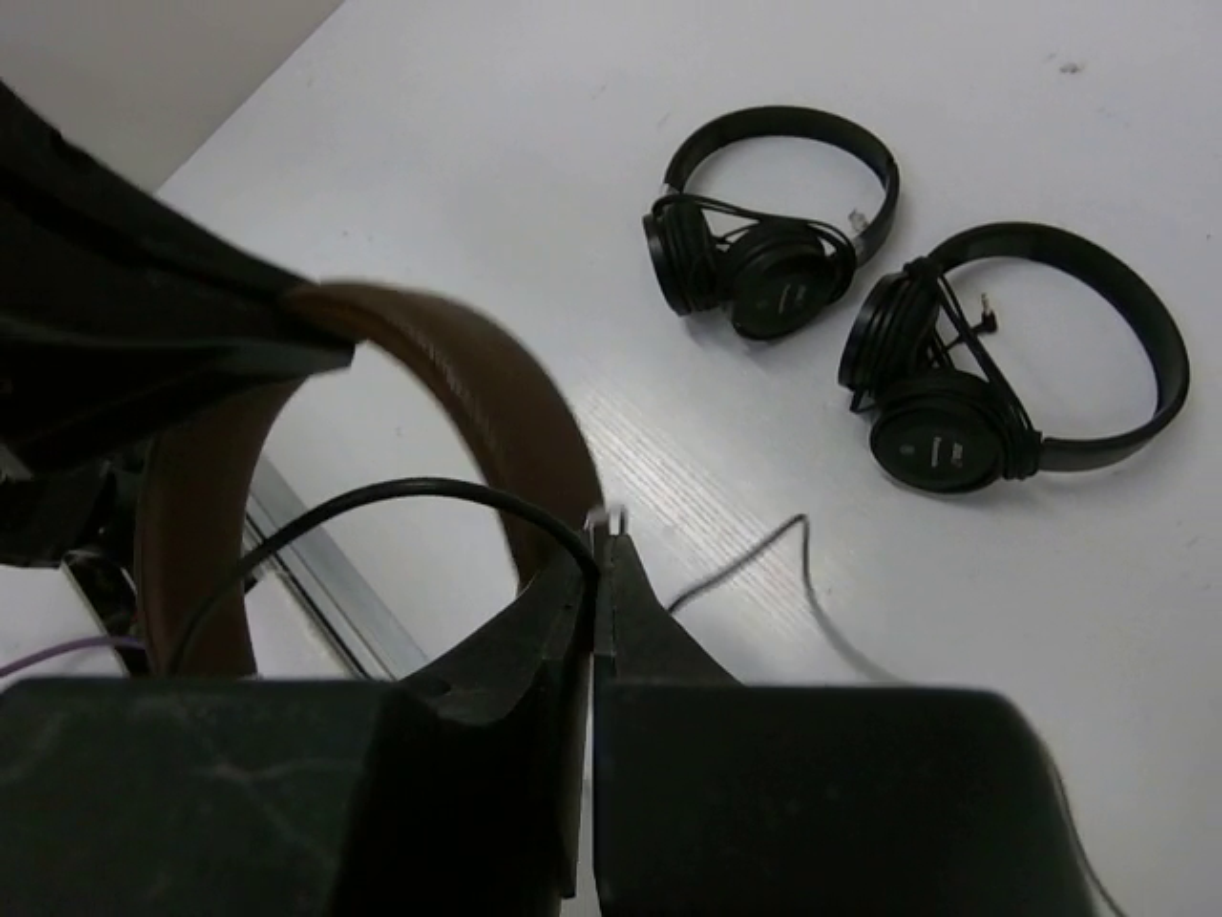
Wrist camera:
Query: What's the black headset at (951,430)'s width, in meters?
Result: 0.168 meters wide.
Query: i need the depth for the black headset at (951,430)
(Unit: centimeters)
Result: Somewhere near 36.8 centimeters.
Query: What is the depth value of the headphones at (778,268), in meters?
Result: Depth: 0.412 meters.
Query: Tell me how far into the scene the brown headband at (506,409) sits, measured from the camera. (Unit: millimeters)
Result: Its depth is about 156 millimeters.
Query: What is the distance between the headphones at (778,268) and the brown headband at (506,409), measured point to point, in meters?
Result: ~0.293 meters
